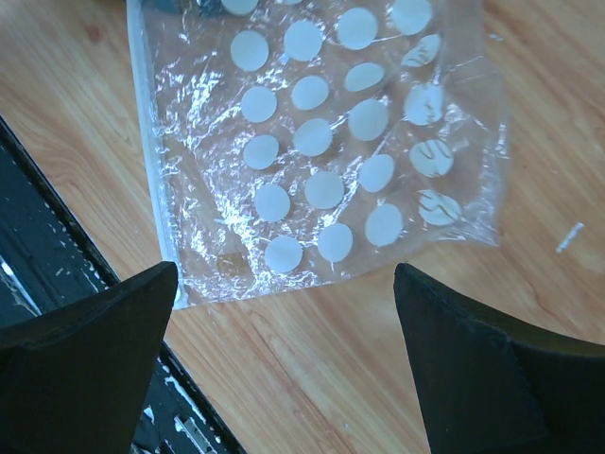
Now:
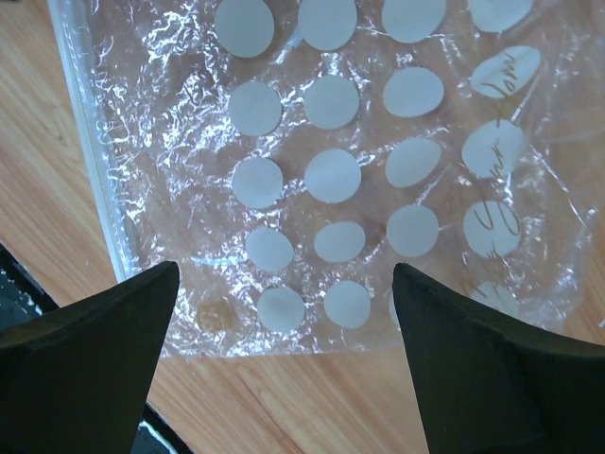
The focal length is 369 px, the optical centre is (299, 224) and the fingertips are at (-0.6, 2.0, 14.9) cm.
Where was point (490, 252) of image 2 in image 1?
[433, 173]
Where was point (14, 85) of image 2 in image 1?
[101, 108]
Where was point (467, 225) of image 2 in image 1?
[414, 159]
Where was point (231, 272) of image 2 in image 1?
[243, 227]
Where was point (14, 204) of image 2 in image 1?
[90, 190]
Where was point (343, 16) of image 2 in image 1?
[314, 39]
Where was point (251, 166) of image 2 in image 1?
[256, 141]
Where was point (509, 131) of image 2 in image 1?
[433, 91]
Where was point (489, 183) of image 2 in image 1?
[426, 128]
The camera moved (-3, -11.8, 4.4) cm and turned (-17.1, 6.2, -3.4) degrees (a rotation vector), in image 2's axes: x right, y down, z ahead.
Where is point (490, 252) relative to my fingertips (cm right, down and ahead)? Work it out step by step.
Same point in image 1: (433, 173)
Lens distortion: small
Corrected for the turn = (433, 173) rotated by (17.1, -6.2, 3.4) degrees = (405, 64)
Shift in y = 64 - 252 = -188 px
Pixels from centre = 64 - 224 = -160 px
Depth = (focal length * move down - pixels from centre * move ahead) / shift = (369 * (-11.8) - (-160) * 4.4) / (-188) = (-4354.2 - (-704)) / (-188) = -3650.2 / (-188) = 19.4 cm
Right of the camera = (x - centre x) * depth / focal length = (490 - 299) * 19.4 / 369 = 10.0 cm
Down from the camera = (y - centre y) * depth / focal length = (252 - 224) * 19.4 / 369 = 1.5 cm
Offset = (right, down, depth) - fingertips = (10.0, 1.5, 19.4) - (-0.6, 2.0, 14.9) = (10.6, -0.5, 4.5) cm
Between the fingers? no
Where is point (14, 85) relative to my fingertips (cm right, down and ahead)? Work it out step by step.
Same point in image 1: (101, 108)
Lens distortion: small
Corrected for the turn = (101, 108) rotated by (17.1, -6.2, 3.4) degrees = (18, -63)
Shift in y = -63 - 85 = -148 px
Pixels from centre = -63 - 224 = -287 px
Depth = (focal length * move down - pixels from centre * move ahead) / shift = (369 * (-11.8) - (-287) * 4.4) / (-148) = (-4354.2 - (-1262.8)) / (-148) = -3091.4 / (-148) = 20.9 cm
Right of the camera: about -16.4 cm
Down from the camera: about -8.0 cm
Offset = (right, down, depth) - fingertips = (-16.4, -8.0, 20.9) - (-0.6, 2.0, 14.9) = (-15.8, -10.0, 6.0) cm
Between the fingers? no
